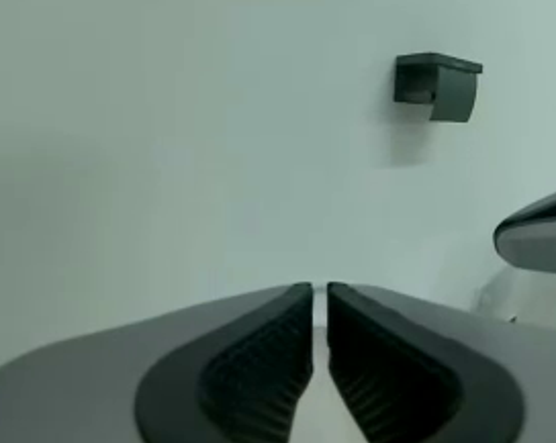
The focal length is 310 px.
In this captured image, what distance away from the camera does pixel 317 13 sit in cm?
45.4

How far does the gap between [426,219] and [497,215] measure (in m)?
0.36

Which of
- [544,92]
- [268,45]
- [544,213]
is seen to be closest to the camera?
[544,213]

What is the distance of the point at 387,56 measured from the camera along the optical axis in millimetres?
529

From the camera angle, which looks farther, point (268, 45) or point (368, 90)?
point (368, 90)

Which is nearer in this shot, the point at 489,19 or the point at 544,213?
the point at 544,213

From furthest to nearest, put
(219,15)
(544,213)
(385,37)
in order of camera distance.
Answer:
(385,37) > (219,15) > (544,213)

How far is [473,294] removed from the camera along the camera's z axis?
952 millimetres

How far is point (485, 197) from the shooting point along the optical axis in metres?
0.80

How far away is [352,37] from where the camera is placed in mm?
491

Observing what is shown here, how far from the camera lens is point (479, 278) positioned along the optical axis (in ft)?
3.06

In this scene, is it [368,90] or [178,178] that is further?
[368,90]

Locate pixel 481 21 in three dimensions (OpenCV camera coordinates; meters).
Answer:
(0.529, -0.498, 0.578)

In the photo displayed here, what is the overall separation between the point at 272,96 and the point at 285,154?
0.10 m

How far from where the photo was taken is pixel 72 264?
1.579ft

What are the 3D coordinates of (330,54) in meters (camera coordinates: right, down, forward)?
(0.089, -0.297, 0.490)

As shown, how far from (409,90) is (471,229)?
510mm

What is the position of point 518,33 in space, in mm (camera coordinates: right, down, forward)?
(729, -533, 643)

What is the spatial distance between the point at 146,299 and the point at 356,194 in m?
0.44

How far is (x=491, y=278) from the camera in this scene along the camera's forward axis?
3.190 feet

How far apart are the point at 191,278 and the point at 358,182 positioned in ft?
1.20

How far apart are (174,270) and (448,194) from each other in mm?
657

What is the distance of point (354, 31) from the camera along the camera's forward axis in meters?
0.49
